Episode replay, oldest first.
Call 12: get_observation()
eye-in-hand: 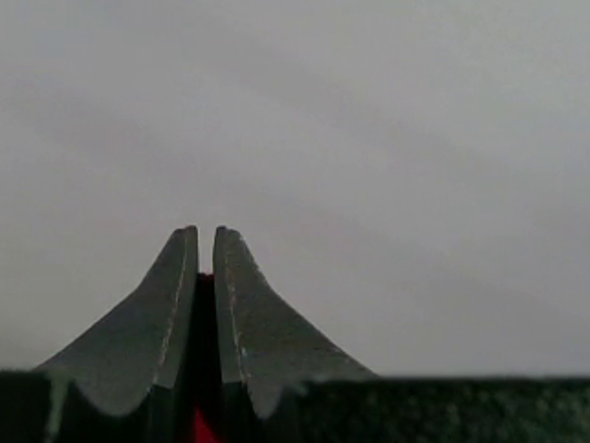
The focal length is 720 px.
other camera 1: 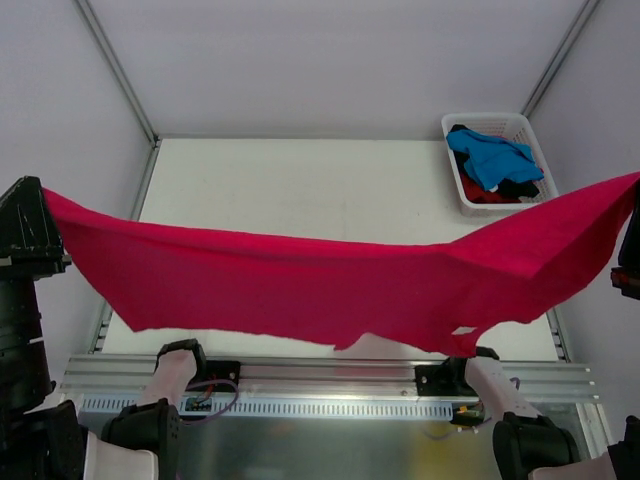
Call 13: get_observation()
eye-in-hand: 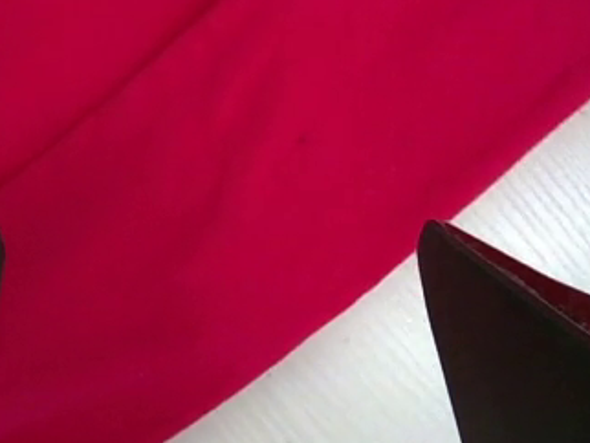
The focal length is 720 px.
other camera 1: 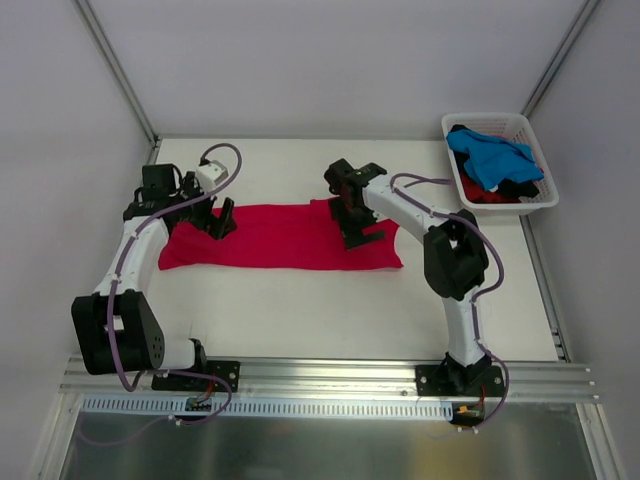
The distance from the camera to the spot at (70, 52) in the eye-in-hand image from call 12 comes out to 83 centimetres.
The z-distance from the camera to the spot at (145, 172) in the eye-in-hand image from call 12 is 90 centimetres.
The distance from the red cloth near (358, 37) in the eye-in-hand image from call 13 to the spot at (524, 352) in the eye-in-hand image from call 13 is 20 centimetres.
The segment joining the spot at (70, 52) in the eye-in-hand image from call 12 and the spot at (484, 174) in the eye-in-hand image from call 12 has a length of 54 centimetres.
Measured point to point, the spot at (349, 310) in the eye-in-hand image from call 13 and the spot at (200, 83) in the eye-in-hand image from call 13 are 11 centimetres apart.
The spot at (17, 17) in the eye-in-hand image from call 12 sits 80 centimetres from the camera.
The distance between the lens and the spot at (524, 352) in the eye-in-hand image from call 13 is 11 centimetres.
